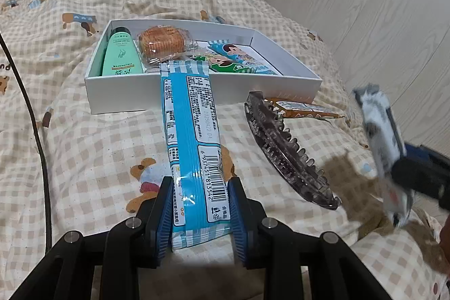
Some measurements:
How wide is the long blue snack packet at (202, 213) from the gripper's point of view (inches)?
1.2 in.

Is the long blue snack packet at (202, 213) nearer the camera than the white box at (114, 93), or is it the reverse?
The long blue snack packet.

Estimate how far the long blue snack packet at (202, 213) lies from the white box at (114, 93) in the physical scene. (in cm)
12.0 cm.

